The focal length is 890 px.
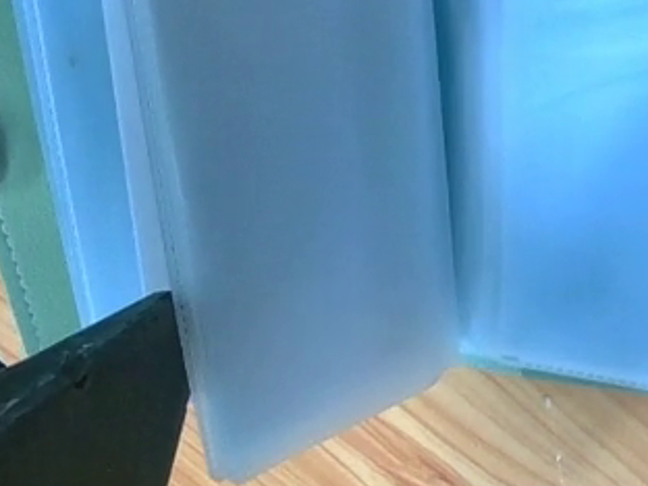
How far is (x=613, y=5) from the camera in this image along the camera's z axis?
5.97 inches

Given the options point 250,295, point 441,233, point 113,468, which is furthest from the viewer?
point 441,233

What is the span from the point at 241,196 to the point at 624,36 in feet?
0.239

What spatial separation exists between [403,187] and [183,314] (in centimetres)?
4.6

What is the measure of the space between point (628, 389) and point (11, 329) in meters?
0.171

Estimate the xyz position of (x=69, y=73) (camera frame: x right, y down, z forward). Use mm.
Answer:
(-39, -26, 145)

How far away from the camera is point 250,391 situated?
0.152 metres

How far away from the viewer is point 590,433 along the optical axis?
183mm

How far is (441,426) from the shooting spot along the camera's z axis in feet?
0.660

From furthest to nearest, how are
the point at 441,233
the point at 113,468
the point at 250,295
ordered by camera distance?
the point at 441,233
the point at 250,295
the point at 113,468

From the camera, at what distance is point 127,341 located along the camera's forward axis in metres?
0.130

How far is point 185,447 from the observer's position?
0.242 meters

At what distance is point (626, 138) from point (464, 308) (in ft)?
0.162

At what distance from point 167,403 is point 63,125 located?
4.7 centimetres

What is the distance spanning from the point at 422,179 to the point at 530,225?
24 millimetres

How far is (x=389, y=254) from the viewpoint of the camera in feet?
0.542

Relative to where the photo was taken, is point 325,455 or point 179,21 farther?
point 325,455

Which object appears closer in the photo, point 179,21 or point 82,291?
point 179,21

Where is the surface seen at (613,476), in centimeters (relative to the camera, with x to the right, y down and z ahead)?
(6.1, 4.9, 18.3)

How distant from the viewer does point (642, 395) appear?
175mm

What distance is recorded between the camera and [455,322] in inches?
7.08

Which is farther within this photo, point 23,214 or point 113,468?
point 23,214

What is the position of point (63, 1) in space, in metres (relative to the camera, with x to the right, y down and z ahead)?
(-0.039, -0.037, 0.141)
